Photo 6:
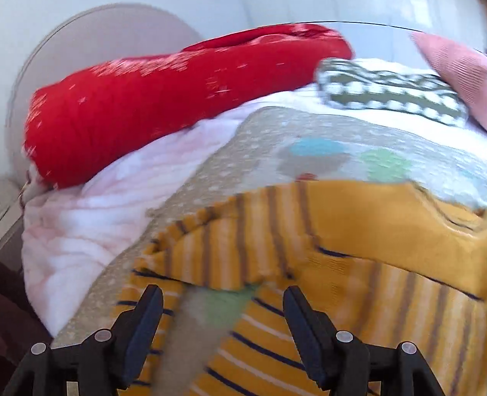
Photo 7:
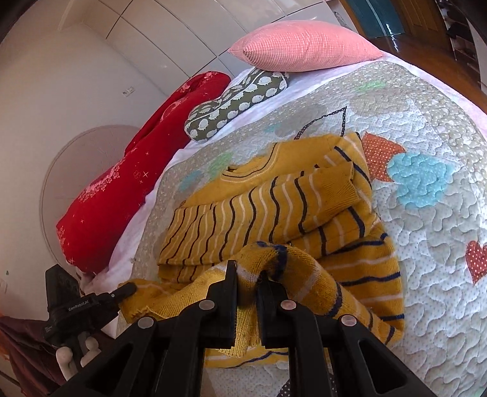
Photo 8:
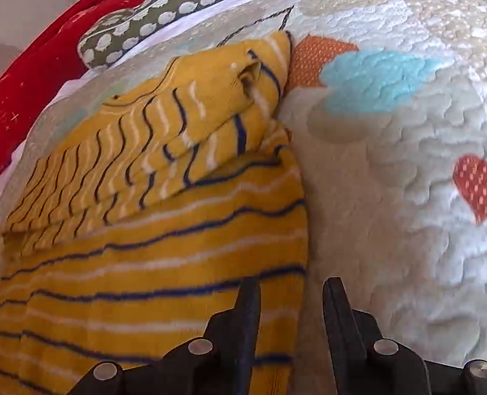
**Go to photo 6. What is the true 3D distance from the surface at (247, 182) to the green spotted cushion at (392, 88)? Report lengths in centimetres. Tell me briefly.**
About 43.0 cm.

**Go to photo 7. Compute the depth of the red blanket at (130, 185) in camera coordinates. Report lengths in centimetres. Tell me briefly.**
Roughly 72.3 cm from the viewpoint.

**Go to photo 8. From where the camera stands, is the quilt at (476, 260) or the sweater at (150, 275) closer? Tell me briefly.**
Closer: the quilt

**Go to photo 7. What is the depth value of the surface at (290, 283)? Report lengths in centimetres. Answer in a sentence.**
I'd estimate 10.5 cm.

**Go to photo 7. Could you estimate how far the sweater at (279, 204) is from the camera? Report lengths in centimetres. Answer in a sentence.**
The camera is 26.2 cm from the sweater at (279, 204).

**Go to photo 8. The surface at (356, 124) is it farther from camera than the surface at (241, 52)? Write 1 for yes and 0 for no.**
0

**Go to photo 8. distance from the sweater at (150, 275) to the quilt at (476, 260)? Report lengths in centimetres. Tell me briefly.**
Somewhere around 18.2 cm.

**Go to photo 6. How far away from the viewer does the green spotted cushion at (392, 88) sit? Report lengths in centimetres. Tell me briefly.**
43.3 cm.

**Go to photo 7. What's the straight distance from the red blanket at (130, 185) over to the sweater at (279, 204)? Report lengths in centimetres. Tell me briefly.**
roughly 69.3 cm

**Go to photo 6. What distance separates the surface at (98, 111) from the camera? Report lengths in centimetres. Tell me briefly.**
About 46.3 cm from the camera.

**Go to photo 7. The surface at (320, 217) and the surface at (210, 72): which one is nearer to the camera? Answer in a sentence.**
Pretty sure it's the surface at (320, 217).

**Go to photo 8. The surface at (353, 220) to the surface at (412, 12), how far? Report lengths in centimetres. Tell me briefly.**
About 23.8 cm.

